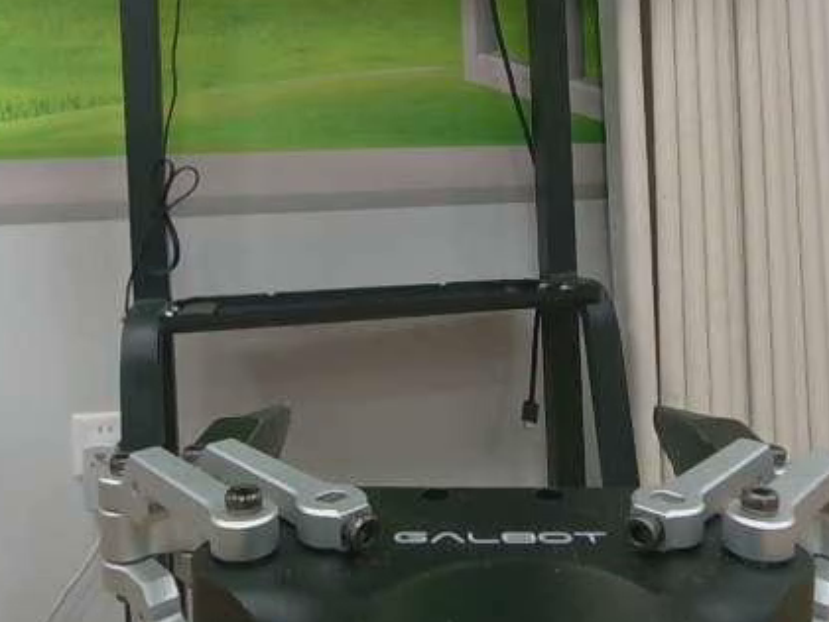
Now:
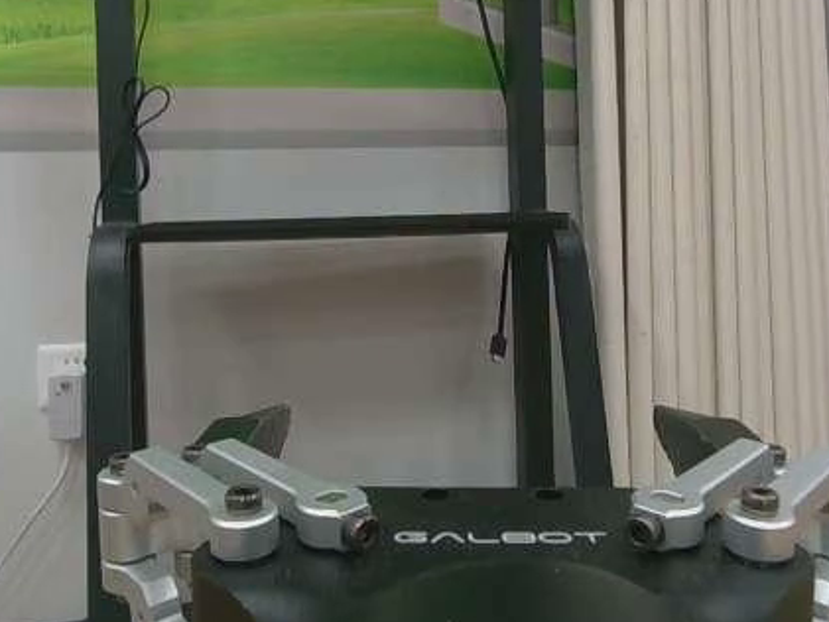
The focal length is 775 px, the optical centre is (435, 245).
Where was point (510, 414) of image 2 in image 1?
[543, 471]
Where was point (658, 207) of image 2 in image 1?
[691, 267]
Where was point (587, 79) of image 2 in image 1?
[616, 137]
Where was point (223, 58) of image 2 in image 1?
[250, 123]
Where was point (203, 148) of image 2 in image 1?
[232, 214]
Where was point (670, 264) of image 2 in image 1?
[703, 325]
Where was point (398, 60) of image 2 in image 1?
[425, 119]
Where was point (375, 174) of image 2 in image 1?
[403, 234]
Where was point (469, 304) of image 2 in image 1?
[500, 361]
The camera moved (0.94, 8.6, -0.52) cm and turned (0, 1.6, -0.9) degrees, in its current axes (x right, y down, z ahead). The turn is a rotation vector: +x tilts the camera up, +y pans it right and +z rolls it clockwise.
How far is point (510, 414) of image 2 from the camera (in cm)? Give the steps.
In image 1: (543, 471)
Lens distortion: small
Corrected for the turn = (543, 471) rotated by (0, -1.6, 0.9) degrees = (517, 472)
Parallax in y = 472 - 414 = 58 px
Pixels from centre = 472 - 245 = 227 px
Depth = (focal length × move down - pixels from centre × move ahead) / parallax = (775 × 8.6 - 227 × (-0.52)) / 58 = (6665 - (-118.04)) / 58 = 6783.04 / 58 = 116.9 cm
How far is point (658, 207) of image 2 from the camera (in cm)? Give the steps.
In image 1: (691, 267)
Lens distortion: small
Corrected for the turn = (691, 267) rotated by (0, -1.6, 0.9) degrees = (667, 271)
Parallax in y = 271 - 207 = 64 px
Pixels from centre = 271 - 245 = 26 px
Depth = (focal length × move down - pixels from centre × move ahead) / parallax = (775 × 8.6 - 26 × (-0.52)) / 64 = (6665 - (-13.52)) / 64 = 6678.52 / 64 = 104.4 cm
